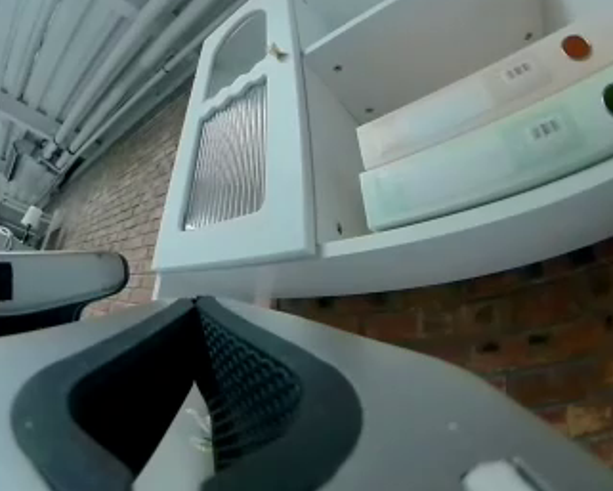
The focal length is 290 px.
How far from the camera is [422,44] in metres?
0.394

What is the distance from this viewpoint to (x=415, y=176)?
0.868 ft

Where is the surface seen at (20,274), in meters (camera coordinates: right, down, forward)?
(-0.131, 0.024, 0.097)

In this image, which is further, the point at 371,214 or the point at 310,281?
the point at 310,281

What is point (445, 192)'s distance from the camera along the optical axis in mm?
248

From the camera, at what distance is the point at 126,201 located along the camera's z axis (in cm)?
128.9

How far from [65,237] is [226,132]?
209.7 cm

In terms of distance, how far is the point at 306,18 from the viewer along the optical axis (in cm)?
48.8

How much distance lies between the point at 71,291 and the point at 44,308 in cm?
1.7

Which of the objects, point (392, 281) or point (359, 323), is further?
point (359, 323)

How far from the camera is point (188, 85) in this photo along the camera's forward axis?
4.366 feet

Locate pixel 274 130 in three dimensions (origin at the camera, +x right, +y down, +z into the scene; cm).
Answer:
(-3.8, -15.1, 36.7)

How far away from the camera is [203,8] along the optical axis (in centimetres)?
95.3

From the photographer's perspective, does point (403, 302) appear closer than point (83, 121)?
Yes

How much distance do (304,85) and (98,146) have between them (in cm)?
233.1

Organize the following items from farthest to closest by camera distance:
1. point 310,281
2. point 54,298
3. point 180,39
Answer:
point 180,39, point 310,281, point 54,298

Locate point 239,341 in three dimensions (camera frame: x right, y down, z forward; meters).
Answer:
(-0.019, 0.030, 0.089)

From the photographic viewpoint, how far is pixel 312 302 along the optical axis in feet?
2.063

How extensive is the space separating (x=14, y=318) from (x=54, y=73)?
2571 mm

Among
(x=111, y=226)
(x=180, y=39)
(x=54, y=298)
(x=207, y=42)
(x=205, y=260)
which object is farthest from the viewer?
(x=111, y=226)

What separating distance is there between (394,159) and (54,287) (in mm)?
293

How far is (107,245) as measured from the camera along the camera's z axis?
4.122ft

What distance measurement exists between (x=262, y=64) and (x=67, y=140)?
234.0 cm
